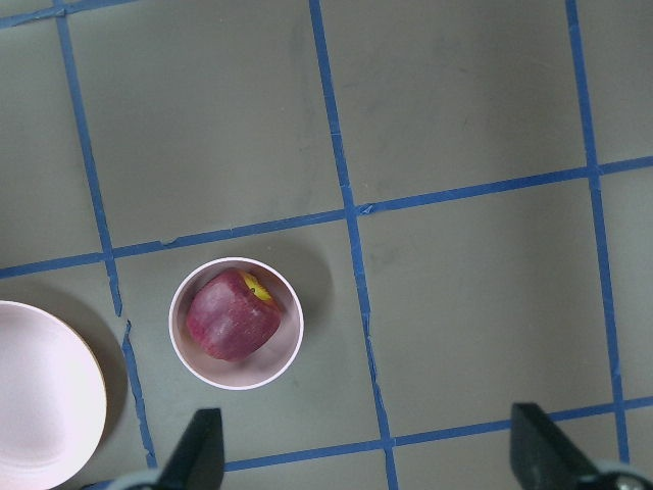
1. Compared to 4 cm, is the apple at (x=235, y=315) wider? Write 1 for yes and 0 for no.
1
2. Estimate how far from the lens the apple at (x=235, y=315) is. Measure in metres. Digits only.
0.414
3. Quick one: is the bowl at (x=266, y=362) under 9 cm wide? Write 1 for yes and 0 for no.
0
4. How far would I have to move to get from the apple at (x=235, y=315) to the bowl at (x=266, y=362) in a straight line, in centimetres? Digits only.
6.3
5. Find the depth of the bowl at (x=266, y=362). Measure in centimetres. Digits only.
44.6
